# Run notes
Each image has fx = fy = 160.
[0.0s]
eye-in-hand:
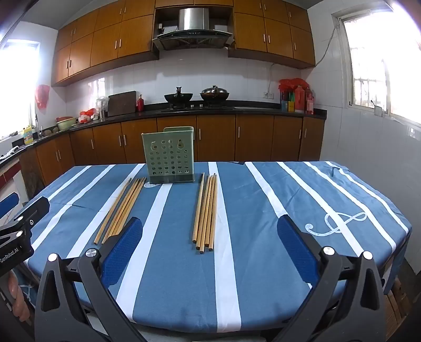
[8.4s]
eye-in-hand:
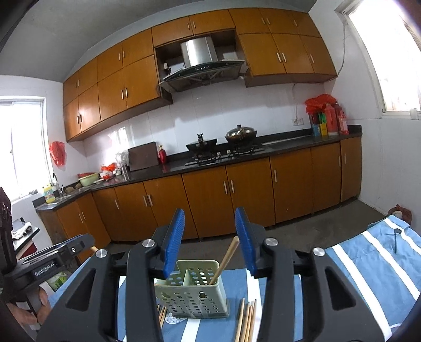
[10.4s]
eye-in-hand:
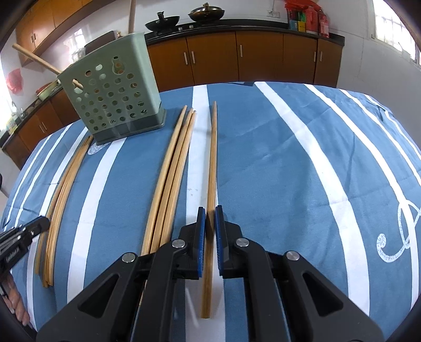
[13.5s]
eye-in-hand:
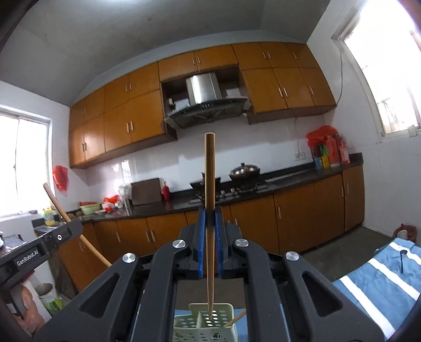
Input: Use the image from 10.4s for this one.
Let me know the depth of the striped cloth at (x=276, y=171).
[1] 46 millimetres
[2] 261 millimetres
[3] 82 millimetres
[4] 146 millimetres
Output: 4
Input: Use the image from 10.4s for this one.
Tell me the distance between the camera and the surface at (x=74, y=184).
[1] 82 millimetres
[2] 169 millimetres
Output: 2
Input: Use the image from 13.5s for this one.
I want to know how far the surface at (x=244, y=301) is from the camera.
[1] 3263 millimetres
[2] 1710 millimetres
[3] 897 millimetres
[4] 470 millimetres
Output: 3
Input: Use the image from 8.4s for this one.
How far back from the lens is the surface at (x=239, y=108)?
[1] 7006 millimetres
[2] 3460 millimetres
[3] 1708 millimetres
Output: 3
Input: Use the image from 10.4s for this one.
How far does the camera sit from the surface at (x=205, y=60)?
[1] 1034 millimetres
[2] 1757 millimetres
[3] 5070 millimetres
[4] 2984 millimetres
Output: 1
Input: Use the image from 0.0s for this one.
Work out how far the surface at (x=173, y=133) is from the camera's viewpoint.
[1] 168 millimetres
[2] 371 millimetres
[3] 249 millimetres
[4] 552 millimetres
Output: 2
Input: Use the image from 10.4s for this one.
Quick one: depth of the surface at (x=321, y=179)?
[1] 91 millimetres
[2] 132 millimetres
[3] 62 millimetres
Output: 2
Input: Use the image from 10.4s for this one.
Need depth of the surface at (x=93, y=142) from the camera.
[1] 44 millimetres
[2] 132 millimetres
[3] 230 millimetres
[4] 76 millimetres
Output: 3
